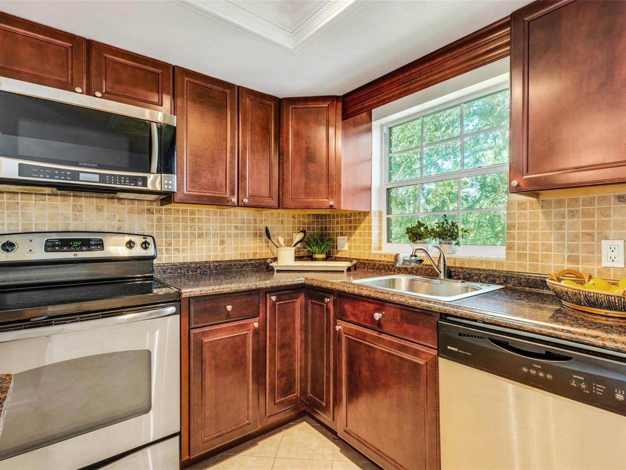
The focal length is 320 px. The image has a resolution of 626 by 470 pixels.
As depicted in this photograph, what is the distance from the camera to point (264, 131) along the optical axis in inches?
89.9

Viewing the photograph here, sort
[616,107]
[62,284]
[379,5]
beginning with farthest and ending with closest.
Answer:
[62,284] → [379,5] → [616,107]

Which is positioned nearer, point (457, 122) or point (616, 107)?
point (616, 107)

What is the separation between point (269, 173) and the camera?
2.31 metres

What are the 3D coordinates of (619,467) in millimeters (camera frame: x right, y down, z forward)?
(848, 644, 882)

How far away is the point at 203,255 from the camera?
7.54 feet

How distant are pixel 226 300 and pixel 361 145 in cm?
149

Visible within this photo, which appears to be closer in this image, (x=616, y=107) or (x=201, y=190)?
(x=616, y=107)

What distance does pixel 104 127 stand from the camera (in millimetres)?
1646

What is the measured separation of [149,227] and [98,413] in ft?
3.51

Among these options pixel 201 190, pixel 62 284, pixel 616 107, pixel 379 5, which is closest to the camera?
pixel 616 107

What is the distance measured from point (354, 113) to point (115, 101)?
56.9 inches

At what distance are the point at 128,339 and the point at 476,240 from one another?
1932 millimetres

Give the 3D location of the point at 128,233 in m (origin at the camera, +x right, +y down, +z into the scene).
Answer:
(-1.08, -0.01, 1.91)

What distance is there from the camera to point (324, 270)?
2.33 meters

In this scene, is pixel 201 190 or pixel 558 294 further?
pixel 201 190

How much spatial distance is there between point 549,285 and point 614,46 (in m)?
0.89

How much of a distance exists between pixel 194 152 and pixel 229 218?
1.96 ft

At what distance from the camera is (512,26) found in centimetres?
144

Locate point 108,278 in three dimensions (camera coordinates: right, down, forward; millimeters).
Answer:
(-1126, 241, 1790)

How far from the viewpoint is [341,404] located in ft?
5.89

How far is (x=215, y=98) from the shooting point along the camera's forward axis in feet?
6.76

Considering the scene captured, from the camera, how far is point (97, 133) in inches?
64.0
